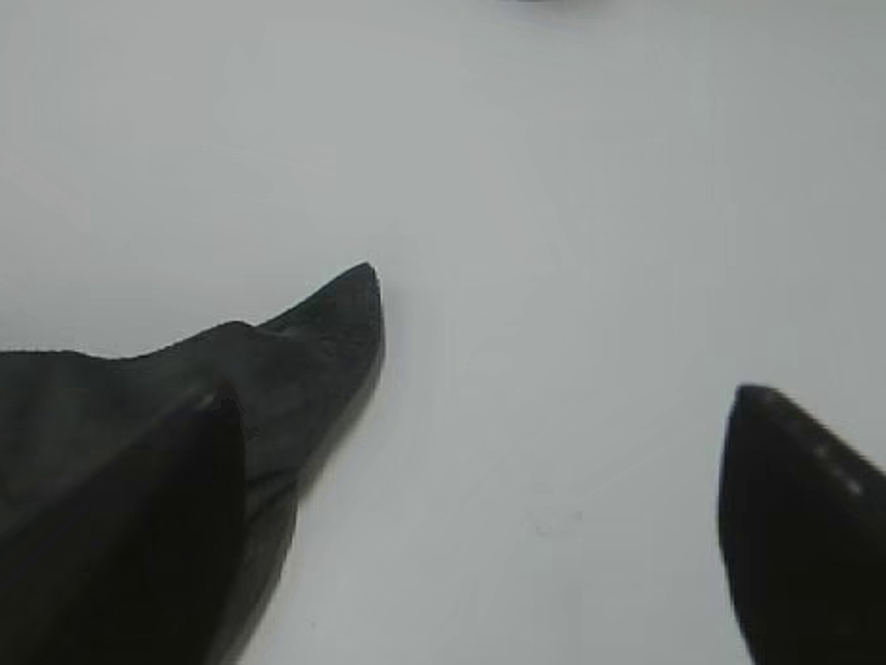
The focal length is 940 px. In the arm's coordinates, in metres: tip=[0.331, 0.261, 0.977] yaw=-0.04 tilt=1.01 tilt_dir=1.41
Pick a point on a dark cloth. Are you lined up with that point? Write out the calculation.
Dark cloth: pixel (75, 427)
Going straight down, the gripper lands: below the image
Error right in the image ≈ -0.090 m
Error up in the image ≈ 0.074 m
Image right, in the arm's axes = (cos(yaw), sin(yaw)) = (cos(-0.04), sin(-0.04)) = (0.999, -0.040)
Image up, in the arm's axes = (-sin(yaw), cos(yaw)) = (0.040, 0.999)
Move = error right * image right + error up * image up = -0.090 * (0.999, -0.040) + 0.074 * (0.040, 0.999) = (-0.087, 0.078) m
Target = tip + move = (0.331, 0.261) + (-0.087, 0.078) = (0.244, 0.339) m
Length of the move = sqrt((-0.087)^2 + 0.078^2) = 0.117 m
Lined up (within 0.02 m)? 0.117 >= 0.02, so no
